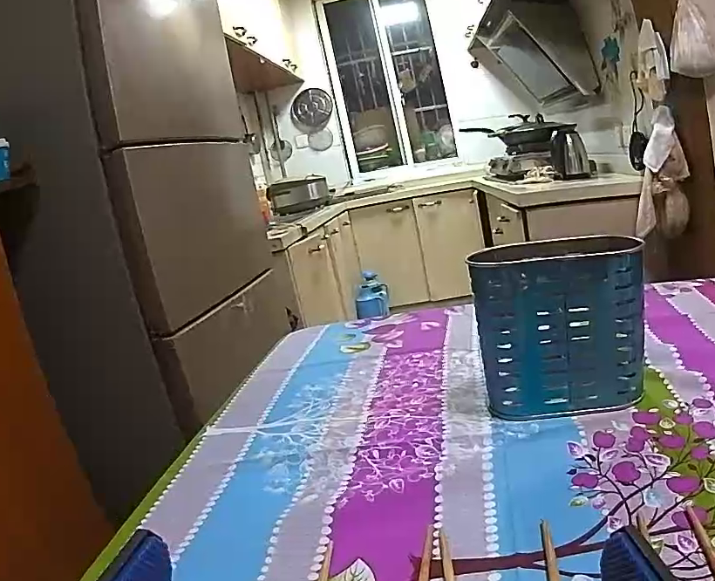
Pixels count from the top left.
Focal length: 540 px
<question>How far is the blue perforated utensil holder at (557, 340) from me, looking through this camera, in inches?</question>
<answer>~17.0 inches</answer>
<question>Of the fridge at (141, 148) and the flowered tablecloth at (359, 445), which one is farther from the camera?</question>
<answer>The fridge</answer>
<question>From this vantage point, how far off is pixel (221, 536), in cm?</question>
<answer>~38.1 centimetres</answer>
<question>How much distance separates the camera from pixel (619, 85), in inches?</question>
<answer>~75.6 inches</answer>
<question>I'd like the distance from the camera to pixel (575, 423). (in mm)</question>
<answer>~421 millimetres</answer>
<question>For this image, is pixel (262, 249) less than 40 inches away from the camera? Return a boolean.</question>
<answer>False</answer>
